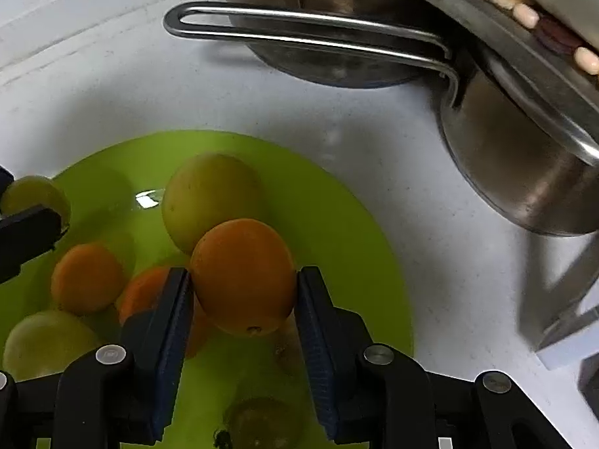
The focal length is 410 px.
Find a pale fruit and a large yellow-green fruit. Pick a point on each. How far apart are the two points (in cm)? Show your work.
Pale fruit: at (46, 341), depth: about 14.0 cm
Large yellow-green fruit: at (213, 190), depth: about 17.4 cm
Difference in the image plane: about 9.1 cm
Depth difference = 17.4 - 14.0 = 3.4 cm
Straight-line distance = sqrt(difference in the image plane^2 + depth difference^2) = sqrt(9.1^2 + 3.4^2) = 9.7 cm
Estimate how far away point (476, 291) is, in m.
0.18
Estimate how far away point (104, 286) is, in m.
0.17
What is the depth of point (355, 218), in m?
0.19
